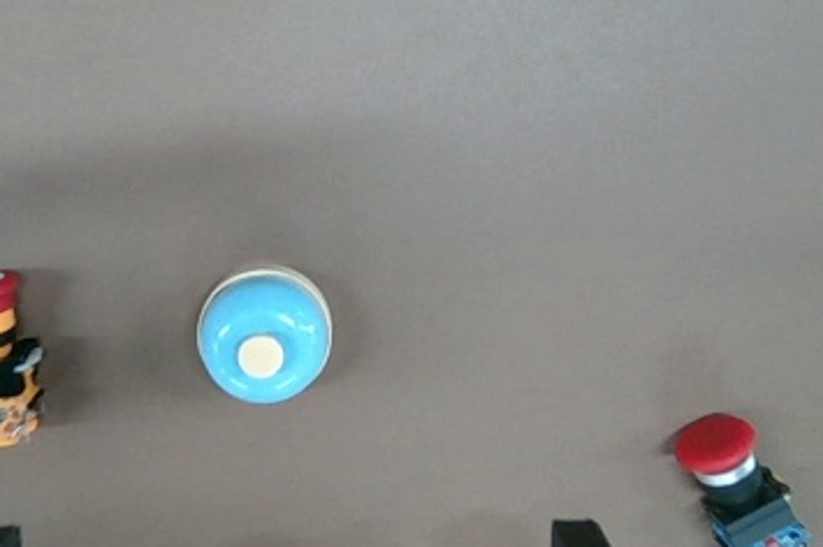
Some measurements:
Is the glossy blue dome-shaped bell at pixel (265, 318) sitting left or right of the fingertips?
left
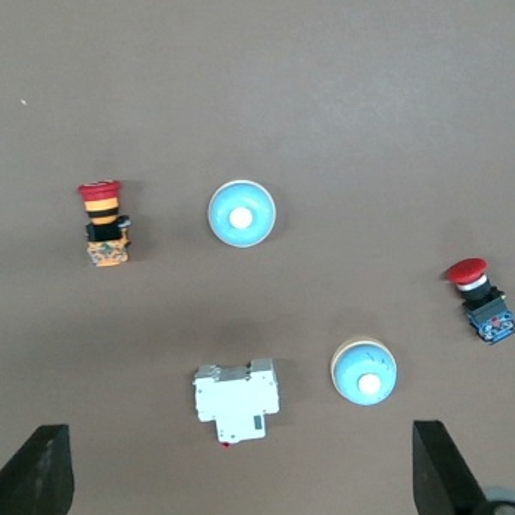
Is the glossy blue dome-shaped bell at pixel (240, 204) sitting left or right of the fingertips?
left
